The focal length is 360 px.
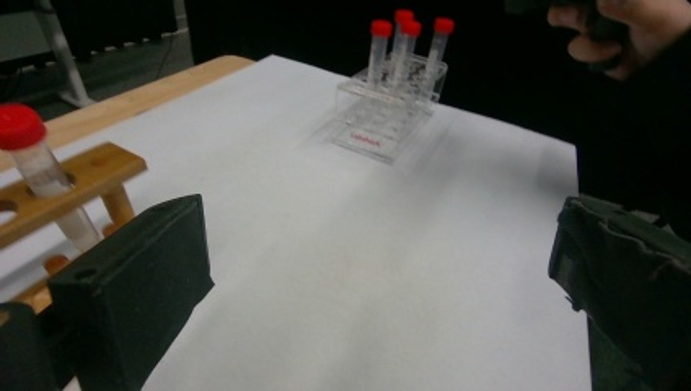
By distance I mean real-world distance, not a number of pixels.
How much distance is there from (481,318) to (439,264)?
0.053 m

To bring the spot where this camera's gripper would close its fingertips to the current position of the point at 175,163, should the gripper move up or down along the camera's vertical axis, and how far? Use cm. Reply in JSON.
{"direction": "up", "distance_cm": 4.0}

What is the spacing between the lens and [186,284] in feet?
0.259

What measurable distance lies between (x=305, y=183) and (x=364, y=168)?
0.071 meters

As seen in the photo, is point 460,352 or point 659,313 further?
point 460,352

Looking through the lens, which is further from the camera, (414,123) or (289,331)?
(414,123)

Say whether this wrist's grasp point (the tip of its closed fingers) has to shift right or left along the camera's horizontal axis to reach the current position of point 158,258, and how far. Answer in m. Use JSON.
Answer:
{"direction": "left", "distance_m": 0.046}

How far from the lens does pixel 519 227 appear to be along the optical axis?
340mm

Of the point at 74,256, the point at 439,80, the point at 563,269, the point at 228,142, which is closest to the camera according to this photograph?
the point at 563,269

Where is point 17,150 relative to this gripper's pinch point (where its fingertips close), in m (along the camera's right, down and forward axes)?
(-0.161, -0.028, 0.049)

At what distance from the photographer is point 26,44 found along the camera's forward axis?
4.477ft

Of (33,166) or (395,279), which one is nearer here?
(33,166)

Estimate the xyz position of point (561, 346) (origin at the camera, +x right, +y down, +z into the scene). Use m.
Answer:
(0.151, 0.105, 0.246)

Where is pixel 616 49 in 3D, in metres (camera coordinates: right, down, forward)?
(0.235, -0.127, 0.303)

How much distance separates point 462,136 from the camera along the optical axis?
1.543 feet

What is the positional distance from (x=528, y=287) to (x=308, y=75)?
17.47 inches

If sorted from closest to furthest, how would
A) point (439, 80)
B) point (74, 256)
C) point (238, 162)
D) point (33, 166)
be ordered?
1. point (33, 166)
2. point (74, 256)
3. point (238, 162)
4. point (439, 80)

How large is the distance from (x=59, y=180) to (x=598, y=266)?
238 millimetres

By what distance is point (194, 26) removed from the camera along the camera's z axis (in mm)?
1362

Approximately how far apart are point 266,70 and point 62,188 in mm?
426

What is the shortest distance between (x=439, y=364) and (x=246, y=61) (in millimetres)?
595

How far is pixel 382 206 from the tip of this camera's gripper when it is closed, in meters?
0.232

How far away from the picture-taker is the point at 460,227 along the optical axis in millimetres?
332

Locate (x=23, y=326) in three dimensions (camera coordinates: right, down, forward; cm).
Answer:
(-4.3, 1.8, 4.7)

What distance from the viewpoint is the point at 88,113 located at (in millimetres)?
451

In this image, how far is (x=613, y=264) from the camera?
0.072 m

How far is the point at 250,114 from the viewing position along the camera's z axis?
0.453m
